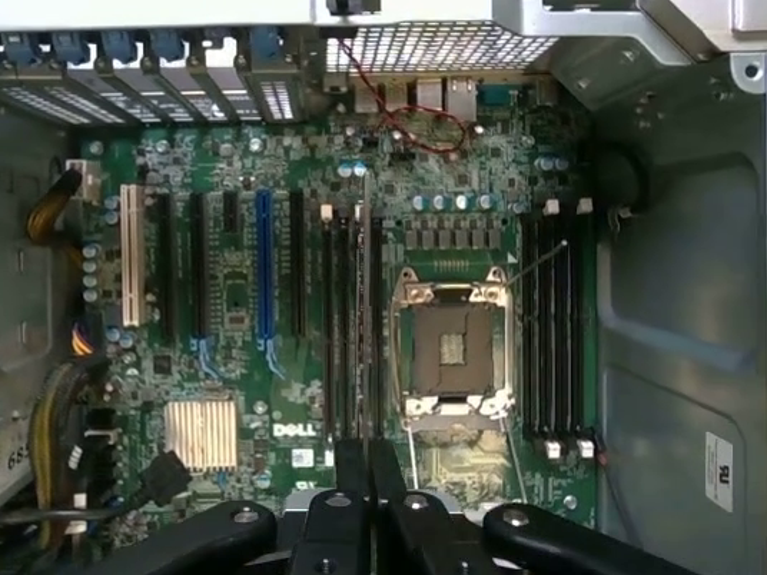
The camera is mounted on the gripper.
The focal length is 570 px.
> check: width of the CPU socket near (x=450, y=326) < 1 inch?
No
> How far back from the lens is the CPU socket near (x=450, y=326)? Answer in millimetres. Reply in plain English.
The depth of the CPU socket near (x=450, y=326) is 355 millimetres.
